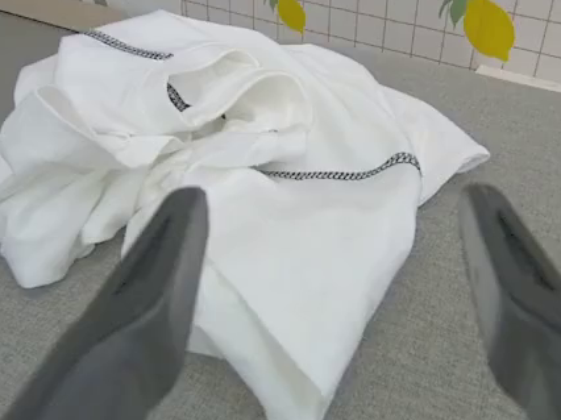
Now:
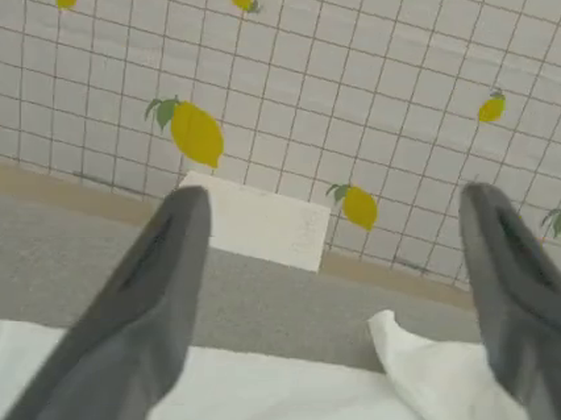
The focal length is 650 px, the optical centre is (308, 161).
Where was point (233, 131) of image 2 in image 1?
[525, 22]
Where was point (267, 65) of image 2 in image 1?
out of view
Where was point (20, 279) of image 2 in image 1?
hidden
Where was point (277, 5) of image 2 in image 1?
out of view
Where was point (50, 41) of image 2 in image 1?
out of view
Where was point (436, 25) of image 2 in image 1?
out of view
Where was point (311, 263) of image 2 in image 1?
out of view
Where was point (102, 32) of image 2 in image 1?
out of view
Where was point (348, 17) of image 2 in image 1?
out of view
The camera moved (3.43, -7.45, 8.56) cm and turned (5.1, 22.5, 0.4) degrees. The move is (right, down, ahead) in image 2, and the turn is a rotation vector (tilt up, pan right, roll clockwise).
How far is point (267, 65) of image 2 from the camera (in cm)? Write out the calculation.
Same point in image 1: out of view, so can't triangulate
Depth by eye ≈ 88.4 cm
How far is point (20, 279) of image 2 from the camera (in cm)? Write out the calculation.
Same point in image 1: hidden, so can't triangulate
Depth by eye ≈ 36.8 cm
